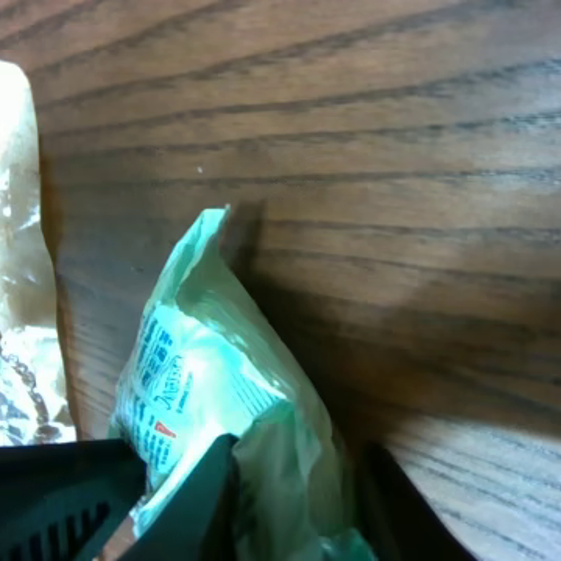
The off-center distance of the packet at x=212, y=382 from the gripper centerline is 18 mm left.
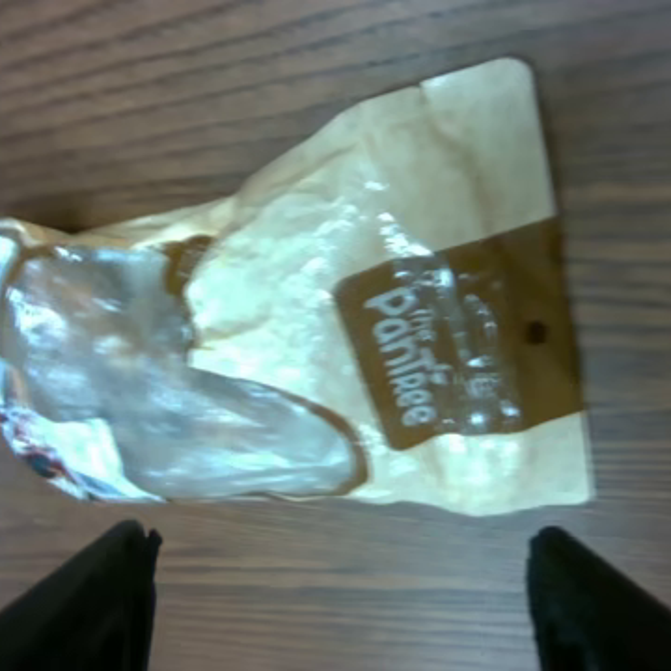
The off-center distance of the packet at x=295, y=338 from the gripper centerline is 18 mm left.
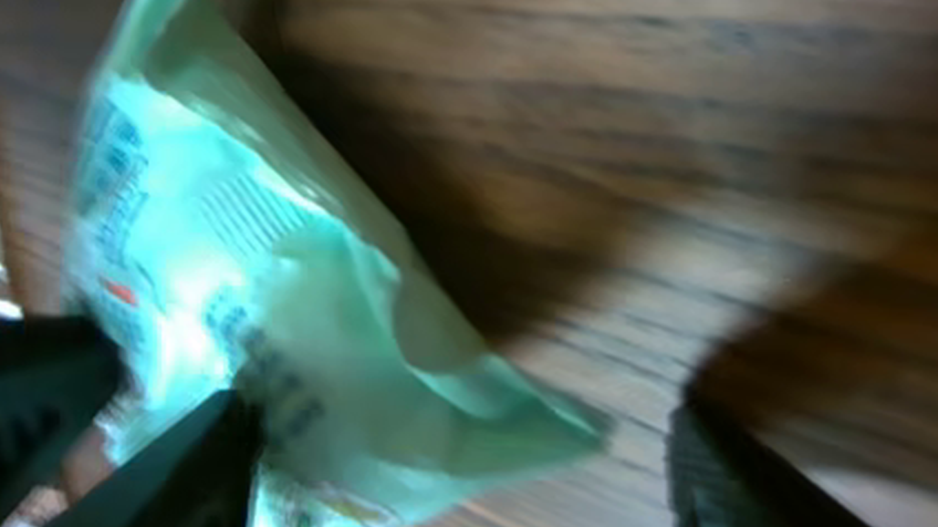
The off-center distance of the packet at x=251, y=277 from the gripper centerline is 27 mm left.
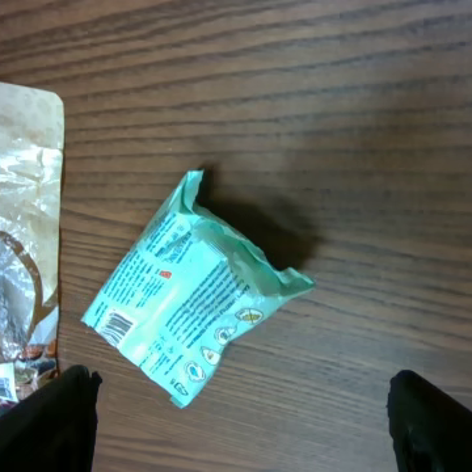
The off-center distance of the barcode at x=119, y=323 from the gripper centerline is 72 mm left.
